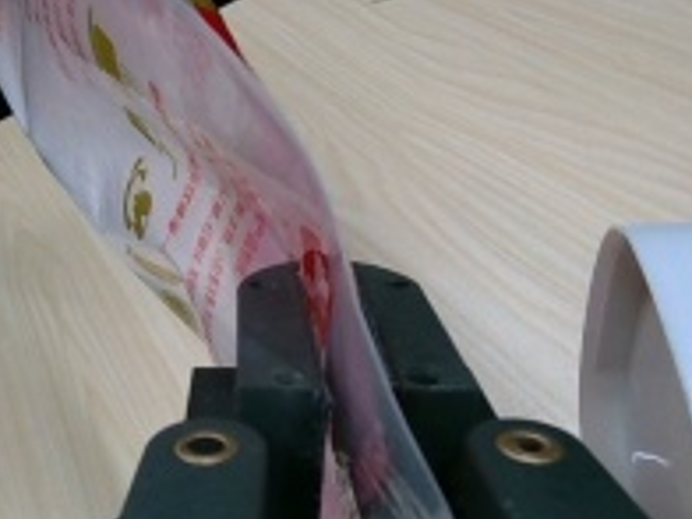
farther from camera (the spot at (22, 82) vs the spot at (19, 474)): The spot at (19, 474).
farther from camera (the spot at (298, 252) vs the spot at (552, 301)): The spot at (552, 301).
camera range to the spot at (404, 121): 46.7 centimetres.
